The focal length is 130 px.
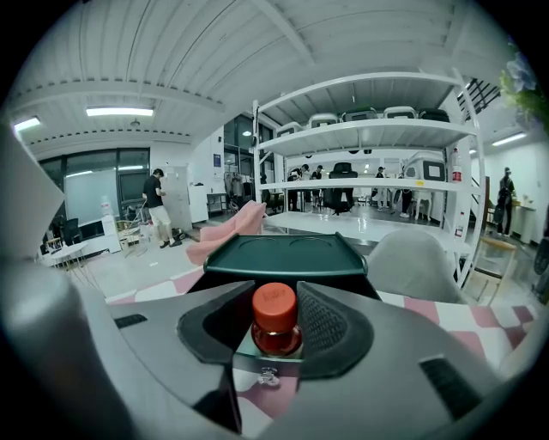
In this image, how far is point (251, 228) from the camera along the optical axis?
1046 mm

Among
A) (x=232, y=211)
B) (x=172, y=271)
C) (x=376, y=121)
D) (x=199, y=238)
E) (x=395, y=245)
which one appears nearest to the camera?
(x=395, y=245)

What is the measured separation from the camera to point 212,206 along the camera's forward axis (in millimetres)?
4430

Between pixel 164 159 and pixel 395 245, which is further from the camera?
pixel 164 159

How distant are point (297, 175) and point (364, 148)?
84.1 cm

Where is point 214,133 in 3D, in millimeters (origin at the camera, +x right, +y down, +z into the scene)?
(-2291, -3141, 3961)

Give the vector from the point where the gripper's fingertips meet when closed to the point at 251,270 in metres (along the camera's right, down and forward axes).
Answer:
(-0.028, 0.017, 0.067)

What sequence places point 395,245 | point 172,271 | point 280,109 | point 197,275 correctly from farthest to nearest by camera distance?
1. point 172,271
2. point 280,109
3. point 395,245
4. point 197,275

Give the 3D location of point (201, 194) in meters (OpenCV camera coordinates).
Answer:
(-2.323, -0.774, 3.624)

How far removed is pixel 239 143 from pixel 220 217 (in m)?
3.472

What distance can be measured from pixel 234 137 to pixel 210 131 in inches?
97.57

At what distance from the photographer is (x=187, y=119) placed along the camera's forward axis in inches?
93.89

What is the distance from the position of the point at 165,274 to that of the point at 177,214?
212.0 cm

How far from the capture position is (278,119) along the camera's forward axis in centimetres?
138.8

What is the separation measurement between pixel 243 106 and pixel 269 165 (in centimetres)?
528.2

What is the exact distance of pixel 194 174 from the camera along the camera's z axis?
3716 mm

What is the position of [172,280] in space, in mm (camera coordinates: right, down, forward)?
(-237, 138, 234)

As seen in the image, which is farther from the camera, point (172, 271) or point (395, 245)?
point (172, 271)

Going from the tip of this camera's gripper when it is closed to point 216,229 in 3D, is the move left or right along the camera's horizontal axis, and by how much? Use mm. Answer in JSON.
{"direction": "left", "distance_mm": 703}

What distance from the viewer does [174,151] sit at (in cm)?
307.4

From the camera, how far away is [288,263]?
18.7cm

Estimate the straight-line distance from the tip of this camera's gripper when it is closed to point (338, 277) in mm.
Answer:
102

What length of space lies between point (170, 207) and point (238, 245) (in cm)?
385.0

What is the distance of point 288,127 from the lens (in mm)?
1205

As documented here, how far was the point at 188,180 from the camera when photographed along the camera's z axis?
10.938ft

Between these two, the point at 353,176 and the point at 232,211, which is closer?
the point at 353,176

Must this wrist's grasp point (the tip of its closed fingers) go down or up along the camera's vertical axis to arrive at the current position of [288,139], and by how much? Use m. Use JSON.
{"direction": "up", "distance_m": 0.773}
